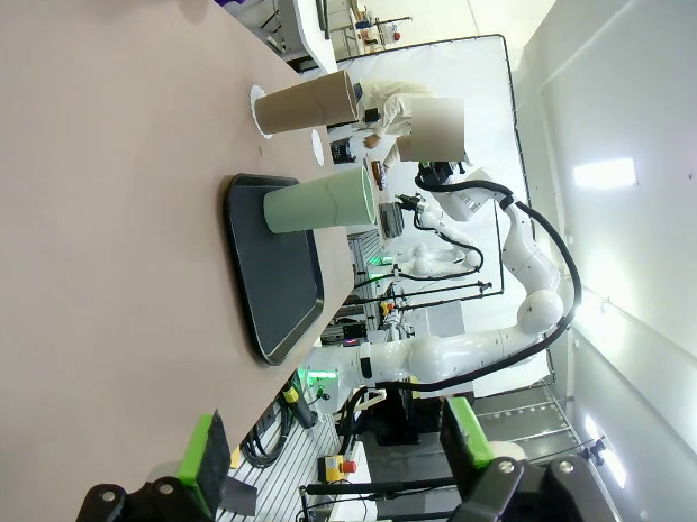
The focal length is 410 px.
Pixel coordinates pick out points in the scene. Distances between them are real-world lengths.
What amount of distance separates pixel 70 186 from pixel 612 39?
3.66m

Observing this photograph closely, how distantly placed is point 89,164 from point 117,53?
0.12m

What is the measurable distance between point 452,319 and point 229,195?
2353mm

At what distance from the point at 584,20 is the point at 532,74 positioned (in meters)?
1.07

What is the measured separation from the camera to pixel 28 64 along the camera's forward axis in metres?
0.19

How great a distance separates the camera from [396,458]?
3.22 meters

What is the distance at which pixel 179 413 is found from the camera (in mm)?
324

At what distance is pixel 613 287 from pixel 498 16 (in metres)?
3.04

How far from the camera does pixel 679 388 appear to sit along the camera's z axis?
2.17 metres

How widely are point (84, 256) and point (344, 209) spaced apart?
0.36 metres

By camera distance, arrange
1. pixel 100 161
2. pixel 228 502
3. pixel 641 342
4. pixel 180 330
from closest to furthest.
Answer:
pixel 100 161
pixel 180 330
pixel 228 502
pixel 641 342

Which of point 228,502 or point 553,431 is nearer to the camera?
point 228,502

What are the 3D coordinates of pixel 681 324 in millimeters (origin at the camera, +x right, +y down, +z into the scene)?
(2383, 438, 2189)

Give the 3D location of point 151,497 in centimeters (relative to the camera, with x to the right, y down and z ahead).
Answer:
(-5.0, 6.0, 8.3)

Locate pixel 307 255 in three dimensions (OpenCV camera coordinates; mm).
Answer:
(-83, -12, 822)

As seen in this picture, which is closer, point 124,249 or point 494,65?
point 124,249

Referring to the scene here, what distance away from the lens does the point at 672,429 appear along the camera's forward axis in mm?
2189

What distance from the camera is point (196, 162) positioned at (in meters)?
0.43

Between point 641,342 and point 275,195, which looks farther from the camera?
point 641,342

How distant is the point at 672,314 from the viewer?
7.531 feet

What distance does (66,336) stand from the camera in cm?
21.9

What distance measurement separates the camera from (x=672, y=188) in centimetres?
218.3

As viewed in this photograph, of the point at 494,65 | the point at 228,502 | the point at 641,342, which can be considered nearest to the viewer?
the point at 228,502
